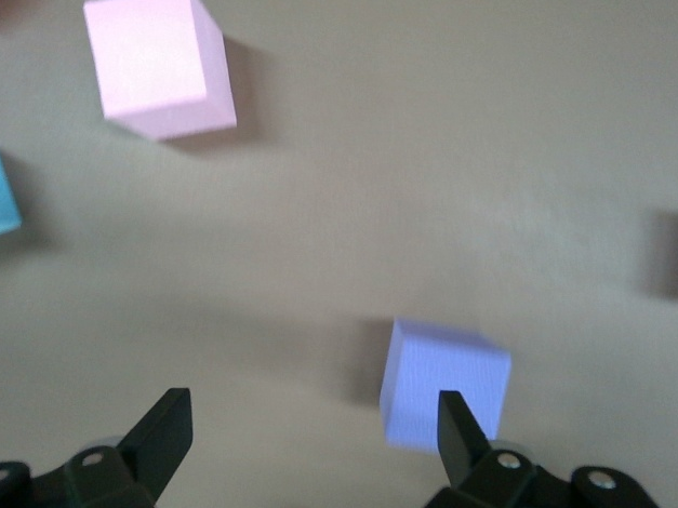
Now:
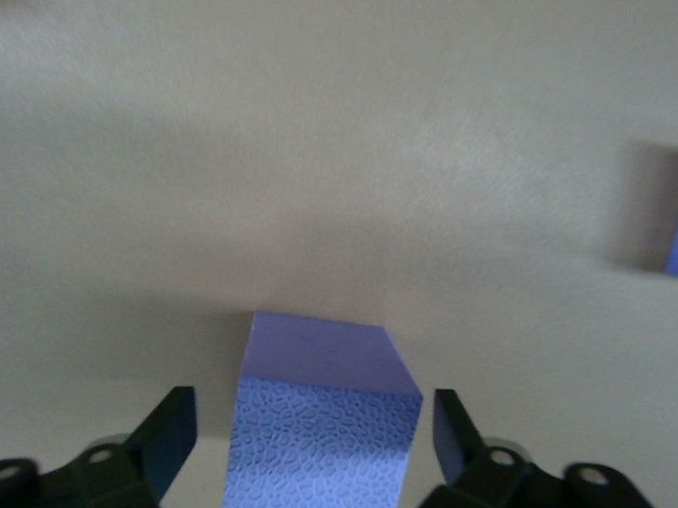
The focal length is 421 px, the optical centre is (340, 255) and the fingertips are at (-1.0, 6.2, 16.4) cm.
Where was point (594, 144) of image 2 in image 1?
[620, 211]
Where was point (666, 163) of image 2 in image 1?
[676, 223]
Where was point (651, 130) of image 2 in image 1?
[661, 201]
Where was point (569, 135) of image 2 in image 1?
[601, 206]
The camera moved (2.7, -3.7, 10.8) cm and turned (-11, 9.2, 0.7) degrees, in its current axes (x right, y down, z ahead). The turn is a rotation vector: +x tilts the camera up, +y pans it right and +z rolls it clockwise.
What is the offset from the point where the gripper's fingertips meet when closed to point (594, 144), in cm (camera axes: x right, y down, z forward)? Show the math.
In image 1: (620, 211)
Lens distortion: small
With the camera's turn undone = (620, 211) rotated by (11, -9.2, -0.7) degrees = (538, 131)
Disparity in x = 538 − 594 = -56 px
Pixels from centre = 538 − 340 = 198 px
Depth = (focal length × move right − pixels from centre × move ahead) / disparity = (421 × 2.7 − 198 × 10.8) / (-56) = (1136.7 − 2138.4) / (-56) = -1001.7 / (-56) = 17.9 cm
Right of the camera = (x − centre x) × depth / focal length = (594 − 340) × 17.9 / 421 = 10.8 cm
Down from the camera = (y − centre y) × depth / focal length = (144 − 255) × 17.9 / 421 = -4.7 cm
From the fingertips = (right, down, depth) − fingertips = (10.8, -4.7, 17.9) − (-1.0, 6.2, 16.4) = (11.8, -10.9, 1.5) cm
Would closing now pinch that exact spot? no
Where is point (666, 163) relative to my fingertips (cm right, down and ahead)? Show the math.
In image 1: (676, 223)
Lens distortion: small
With the camera's turn undone = (676, 223) rotated by (11, -9.2, -0.7) degrees = (585, 144)
Disparity in x = 585 − 666 = -81 px
Pixels from centre = 585 − 340 = 245 px
Depth = (focal length × move right − pixels from centre × move ahead) / disparity = (421 × 2.7 − 245 × 10.8) / (-81) = (1136.7 − 2646) / (-81) = -1509.3 / (-81) = 18.6 cm
Right of the camera ≈ 14.6 cm
Down from the camera ≈ -4.1 cm
From the fingertips = (right, down, depth) − fingertips = (14.6, -4.1, 18.6) − (-1.0, 6.2, 16.4) = (15.6, -10.3, 2.2) cm
Would closing now pinch that exact spot? no
